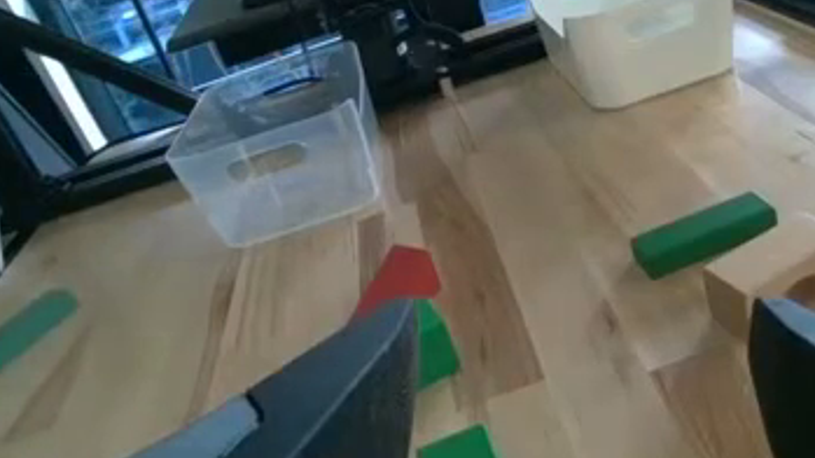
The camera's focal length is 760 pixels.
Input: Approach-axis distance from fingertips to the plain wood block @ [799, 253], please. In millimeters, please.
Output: 215 millimeters.
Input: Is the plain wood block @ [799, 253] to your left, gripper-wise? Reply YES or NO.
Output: NO.
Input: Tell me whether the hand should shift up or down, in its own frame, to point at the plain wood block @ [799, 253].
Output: Down.
